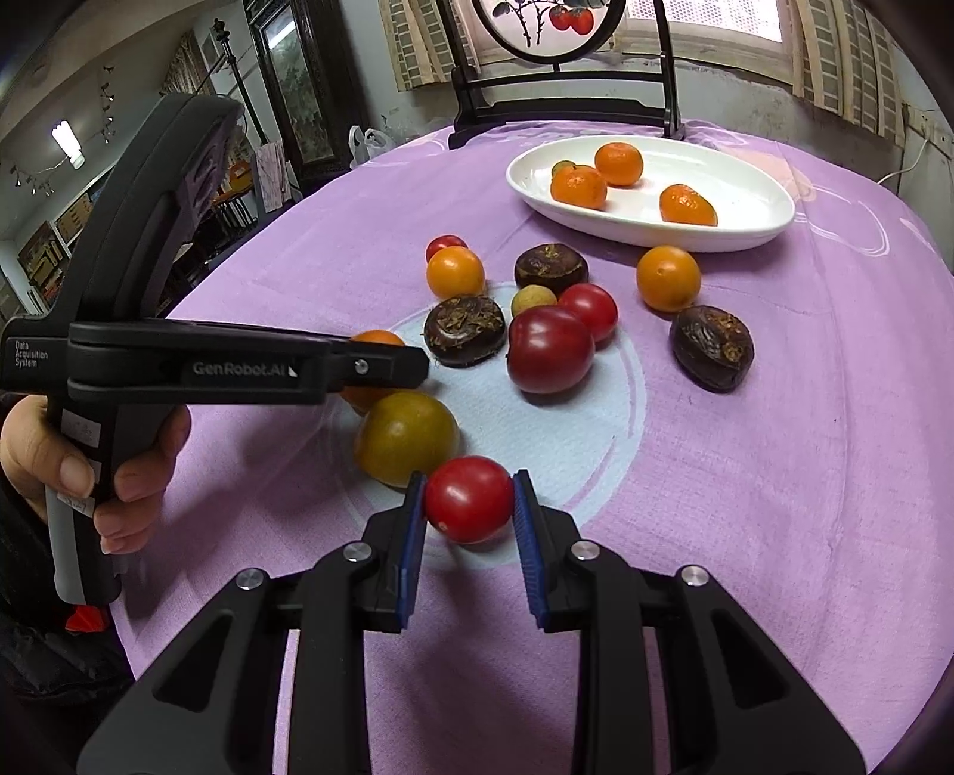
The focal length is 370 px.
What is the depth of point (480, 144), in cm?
46.4
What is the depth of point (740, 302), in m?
0.170
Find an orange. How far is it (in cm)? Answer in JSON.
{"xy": [667, 273], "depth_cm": 16.2}
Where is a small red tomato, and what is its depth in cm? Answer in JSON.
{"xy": [468, 496], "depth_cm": 10.5}
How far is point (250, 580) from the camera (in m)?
0.060
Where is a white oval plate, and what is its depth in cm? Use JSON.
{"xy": [753, 208], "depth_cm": 22.2}
